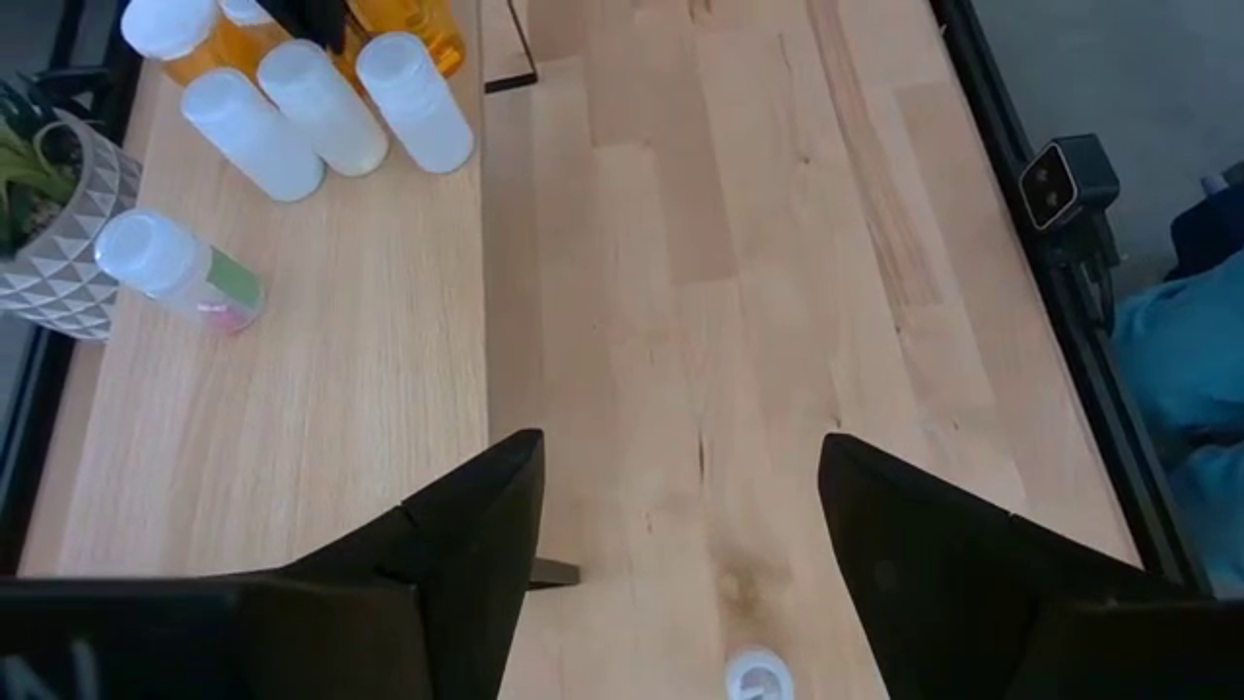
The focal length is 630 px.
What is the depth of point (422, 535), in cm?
6.8
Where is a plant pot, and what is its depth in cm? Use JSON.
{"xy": [59, 290], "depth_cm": 39.4}
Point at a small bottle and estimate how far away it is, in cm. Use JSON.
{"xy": [158, 259], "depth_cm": 25.4}
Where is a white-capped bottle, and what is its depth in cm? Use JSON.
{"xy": [236, 117], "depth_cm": 28.0}
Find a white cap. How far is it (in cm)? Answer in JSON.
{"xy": [175, 28], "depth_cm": 29.0}
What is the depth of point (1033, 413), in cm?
37.9
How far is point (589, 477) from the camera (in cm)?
39.9
